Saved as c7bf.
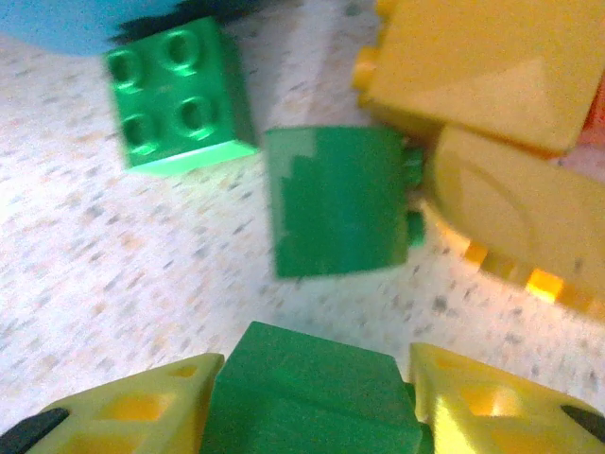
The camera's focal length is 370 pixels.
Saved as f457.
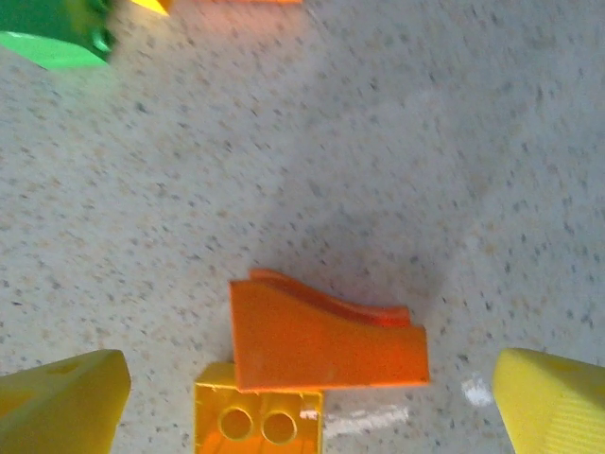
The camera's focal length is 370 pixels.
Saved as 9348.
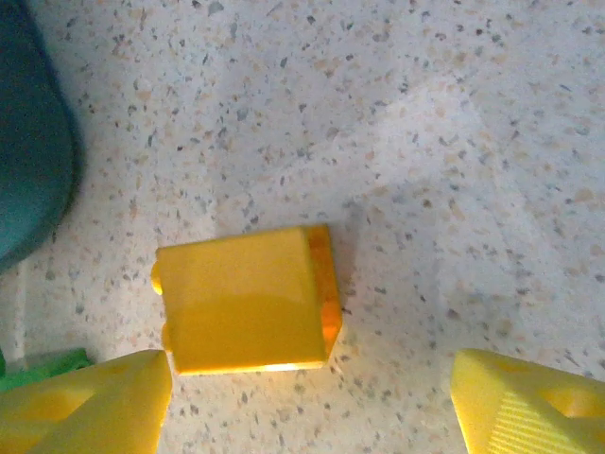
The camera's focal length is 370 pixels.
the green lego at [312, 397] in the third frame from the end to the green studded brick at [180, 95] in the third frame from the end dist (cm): 7.6
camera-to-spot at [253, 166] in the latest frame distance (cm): 11.7
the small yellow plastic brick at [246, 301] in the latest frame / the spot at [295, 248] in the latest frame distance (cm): 1.7
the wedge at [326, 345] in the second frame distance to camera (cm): 12.2
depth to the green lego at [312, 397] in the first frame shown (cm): 7.2
